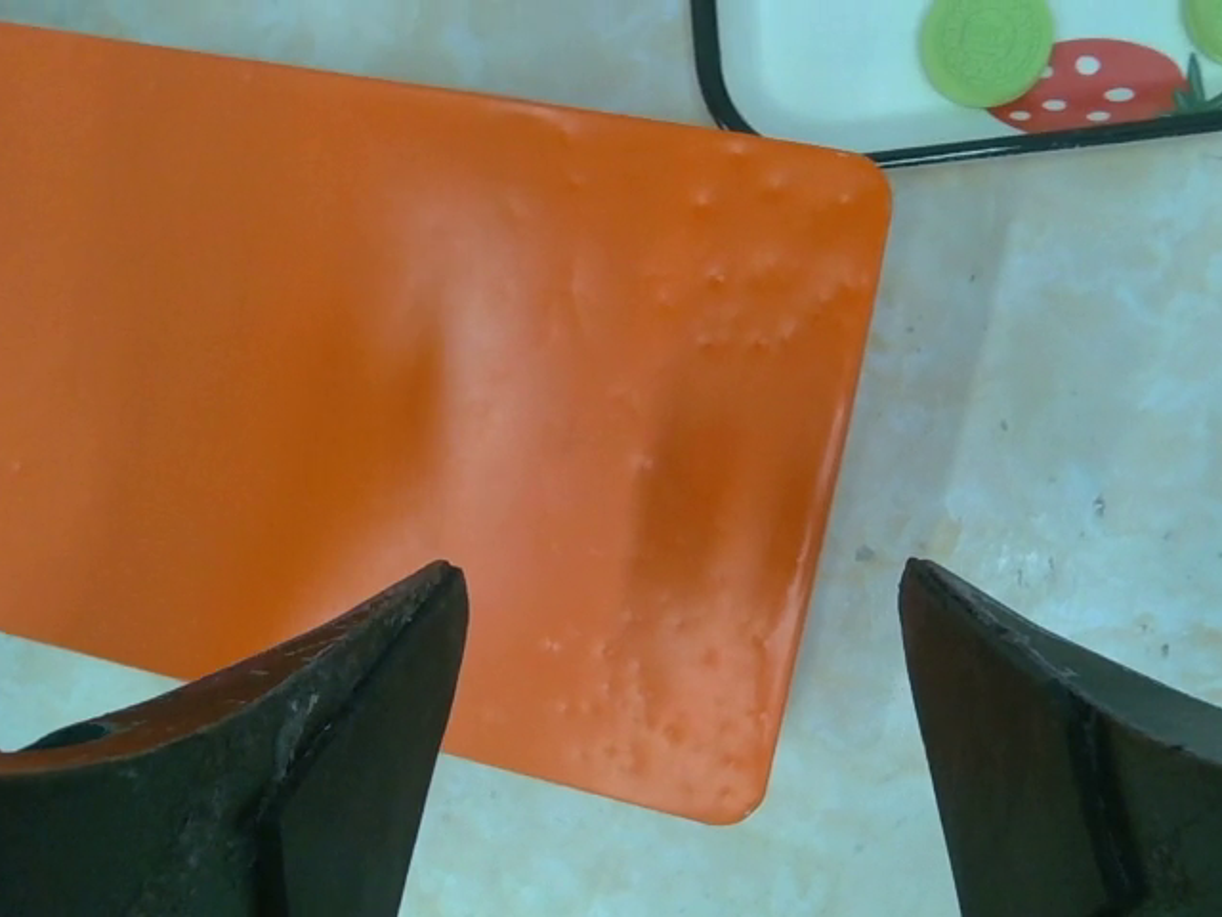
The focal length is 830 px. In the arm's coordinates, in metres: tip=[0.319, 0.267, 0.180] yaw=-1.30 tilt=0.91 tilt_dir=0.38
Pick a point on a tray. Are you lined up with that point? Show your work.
Tray: at (808, 62)
Spot straight below the gripper: (731, 544)
Error right in the image: about 0.023 m
Error up in the image: about 0.171 m
Image right, in the arm's axes = (cos(yaw), sin(yaw)) = (cos(-1.30), sin(-1.30)) = (0.267, -0.964)
Image up, in the arm's axes = (-sin(yaw), cos(yaw)) = (0.964, 0.267)
Move = error right * image right + error up * image up = 0.023 * (0.267, -0.964) + 0.171 * (0.964, 0.267) = (0.171, 0.023) m
New position = tip + move = (0.319, 0.267) + (0.171, 0.023) = (0.490, 0.290) m
Length of the move = sqrt(0.171^2 + 0.023^2) = 0.173 m
Lined up (within 0.02 m)? 0.173 >= 0.02, so no
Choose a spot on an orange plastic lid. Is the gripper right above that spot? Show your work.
Orange plastic lid: at (342, 325)
Spot straight below the gripper: (731, 544)
Error right in the image: about -0.119 m
Error up in the image: about 0.065 m
Image right, in the arm's axes = (cos(yaw), sin(yaw)) = (cos(-1.30), sin(-1.30)) = (0.267, -0.964)
Image up, in the arm's axes = (-sin(yaw), cos(yaw)) = (0.964, 0.267)
Move = error right * image right + error up * image up = -0.119 * (0.267, -0.964) + 0.065 * (0.964, 0.267) = (0.031, 0.132) m
New position = tip + move = (0.319, 0.267) + (0.031, 0.132) = (0.350, 0.399) m
Length of the move = sqrt(0.031^2 + 0.132^2) = 0.136 m
Lined up (within 0.02 m)? 0.136 >= 0.02, so no
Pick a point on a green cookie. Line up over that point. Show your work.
Green cookie: at (982, 37)
Spot straight below the gripper: (731, 544)
Error right in the image: about 0.083 m
Error up in the image: about 0.175 m
Image right, in the arm's axes = (cos(yaw), sin(yaw)) = (cos(-1.30), sin(-1.30)) = (0.267, -0.964)
Image up, in the arm's axes = (-sin(yaw), cos(yaw)) = (0.964, 0.267)
Move = error right * image right + error up * image up = 0.083 * (0.267, -0.964) + 0.175 * (0.964, 0.267) = (0.191, -0.033) m
New position = tip + move = (0.319, 0.267) + (0.191, -0.033) = (0.510, 0.234) m
Length of the move = sqrt(0.191^2 + (-0.033)^2) = 0.194 m
Already lined up (within 0.02 m)? 0.194 >= 0.02, so no
